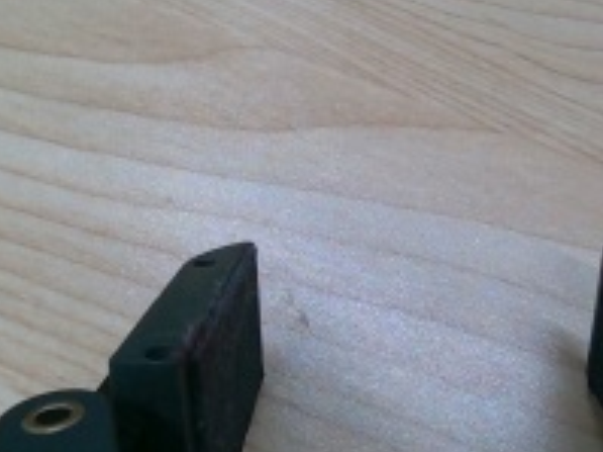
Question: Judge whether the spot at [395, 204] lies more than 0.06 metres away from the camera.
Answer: yes

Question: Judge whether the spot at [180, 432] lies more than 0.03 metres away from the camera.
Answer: yes

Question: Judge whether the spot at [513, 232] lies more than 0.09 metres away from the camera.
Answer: yes

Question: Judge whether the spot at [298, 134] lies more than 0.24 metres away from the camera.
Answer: no

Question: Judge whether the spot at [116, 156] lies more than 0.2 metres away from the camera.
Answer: no

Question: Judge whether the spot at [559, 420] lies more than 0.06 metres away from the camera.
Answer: yes

